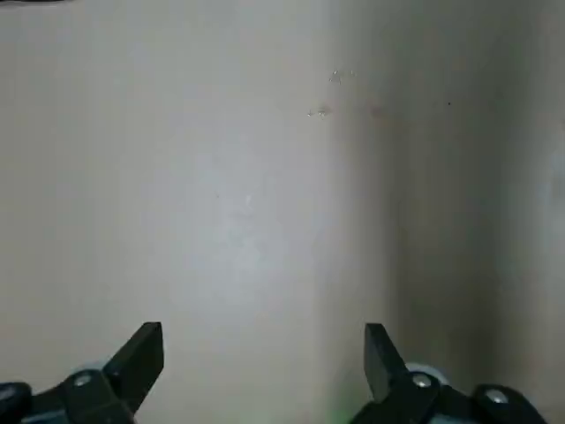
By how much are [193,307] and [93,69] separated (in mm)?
436

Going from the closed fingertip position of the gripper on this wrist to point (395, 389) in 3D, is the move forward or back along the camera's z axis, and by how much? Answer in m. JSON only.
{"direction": "back", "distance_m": 0.059}

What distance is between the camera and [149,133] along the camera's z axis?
56.2 centimetres

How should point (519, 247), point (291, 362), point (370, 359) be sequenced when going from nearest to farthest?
1. point (370, 359)
2. point (519, 247)
3. point (291, 362)

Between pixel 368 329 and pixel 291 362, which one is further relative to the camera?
pixel 291 362

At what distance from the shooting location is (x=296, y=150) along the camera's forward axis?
555 mm

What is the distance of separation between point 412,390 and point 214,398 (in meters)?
0.68

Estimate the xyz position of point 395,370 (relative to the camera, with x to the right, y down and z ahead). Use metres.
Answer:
(0.035, 0.048, 0.106)

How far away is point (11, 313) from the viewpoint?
0.65 metres

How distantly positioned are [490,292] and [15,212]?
848 millimetres

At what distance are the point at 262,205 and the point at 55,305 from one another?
17.54 inches

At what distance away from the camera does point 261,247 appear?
0.59 m

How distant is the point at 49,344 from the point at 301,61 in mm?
704

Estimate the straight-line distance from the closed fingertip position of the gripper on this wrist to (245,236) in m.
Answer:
0.44

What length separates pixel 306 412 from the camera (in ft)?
2.18

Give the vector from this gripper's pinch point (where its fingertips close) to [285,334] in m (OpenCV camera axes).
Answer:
(0.011, 0.165, 0.471)

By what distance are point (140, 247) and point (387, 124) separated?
46.8 cm

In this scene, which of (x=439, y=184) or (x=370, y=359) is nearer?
(x=370, y=359)

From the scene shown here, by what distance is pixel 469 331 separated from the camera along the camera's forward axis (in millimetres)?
605

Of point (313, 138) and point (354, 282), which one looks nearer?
point (313, 138)

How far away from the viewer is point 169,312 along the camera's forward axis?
0.63m

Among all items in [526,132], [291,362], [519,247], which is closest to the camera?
[526,132]

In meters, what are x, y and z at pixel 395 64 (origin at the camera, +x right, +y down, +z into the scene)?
(0.168, -0.232, 0.517)

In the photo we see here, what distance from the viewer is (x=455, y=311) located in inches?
23.55

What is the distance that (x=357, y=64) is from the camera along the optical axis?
52.0 cm

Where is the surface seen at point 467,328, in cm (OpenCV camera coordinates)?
(32.6, 19.8, 60.3)

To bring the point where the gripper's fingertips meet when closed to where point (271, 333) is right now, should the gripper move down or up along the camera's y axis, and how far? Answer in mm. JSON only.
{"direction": "down", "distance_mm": 164}
